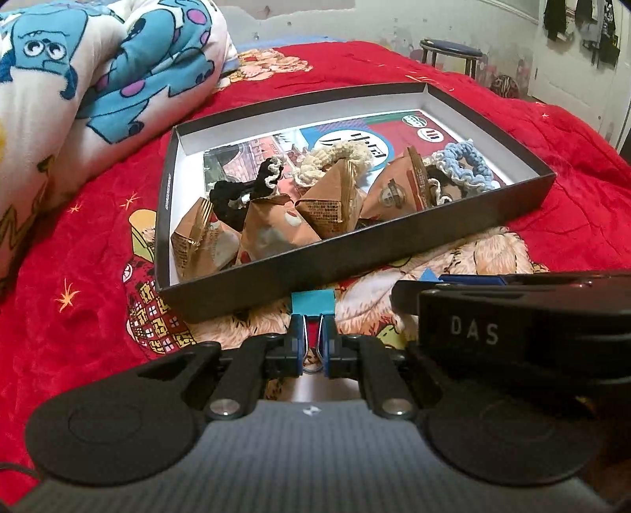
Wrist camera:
### i need the depth for the rolled monster-print blanket at (98, 79)
Use inches.
10.3

### Give the depth of the shallow black box at (275, 276) relative to the camera. Use inches.
6.3

### Which one is less deep in the scene, the teal binder clip at (313, 302) or the stool at (450, 51)?
teal binder clip

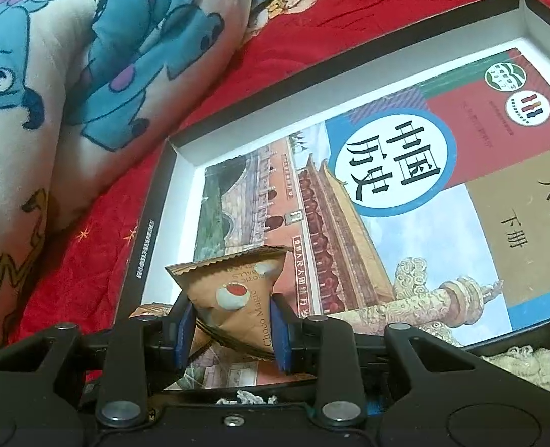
### i need the depth for the textbook at (462, 175)
Use inches.
7.3

### Give the depth of the point at (116, 361) relative to the camera. Use inches.
2.8

### Which one is less deep in the scene, the point at (352, 55) or the point at (130, 200)?
point at (352, 55)

